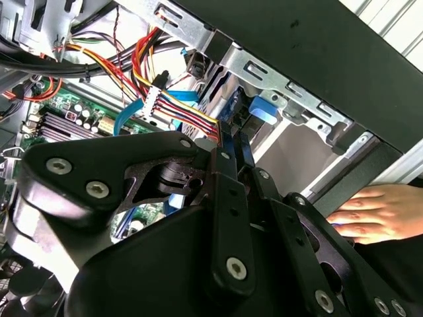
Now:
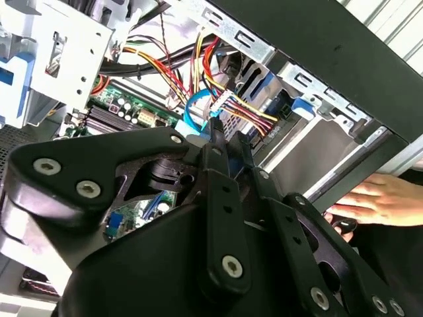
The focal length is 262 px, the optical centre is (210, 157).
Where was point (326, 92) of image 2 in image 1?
[288, 86]
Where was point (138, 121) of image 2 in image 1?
[99, 129]
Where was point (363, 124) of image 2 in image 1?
[343, 129]
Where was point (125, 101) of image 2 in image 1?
[83, 107]
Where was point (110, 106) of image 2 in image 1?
[66, 113]
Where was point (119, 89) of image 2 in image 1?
[76, 94]
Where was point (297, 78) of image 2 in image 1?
[247, 68]
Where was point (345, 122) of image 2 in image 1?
[320, 127]
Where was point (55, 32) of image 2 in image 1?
out of view
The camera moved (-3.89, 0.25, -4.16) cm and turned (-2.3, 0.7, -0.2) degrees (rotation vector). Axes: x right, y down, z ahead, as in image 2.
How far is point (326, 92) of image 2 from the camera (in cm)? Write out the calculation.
In image 1: (288, 86)
Lens distortion: small
With the camera's turn undone = (288, 86) rotated by (2.3, -0.7, 0.2) degrees = (286, 75)
Disparity in x = 286 - 326 = -40 px
Pixels from centre = 286 - 210 = 76 px
Depth = (focal length * move right - pixels from centre * move ahead) / disparity = (262 * (-3.89) - 76 * (-4.16)) / (-40) = (-1019.18 - (-316.16)) / (-40) = -703.02 / (-40) = 17.6 cm
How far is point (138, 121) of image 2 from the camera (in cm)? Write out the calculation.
In image 1: (99, 129)
Lens distortion: small
With the camera's turn undone = (99, 129) rotated by (2.3, -0.7, 0.2) degrees = (95, 118)
Disparity in x = 95 - 138 = -43 px
Pixels from centre = 95 - 210 = -115 px
Depth = (focal length * move right - pixels from centre * move ahead) / disparity = (262 * (-3.89) - (-115) * (-4.16)) / (-43) = (-1019.18 - 478.4) / (-43) = -1497.58 / (-43) = 34.8 cm
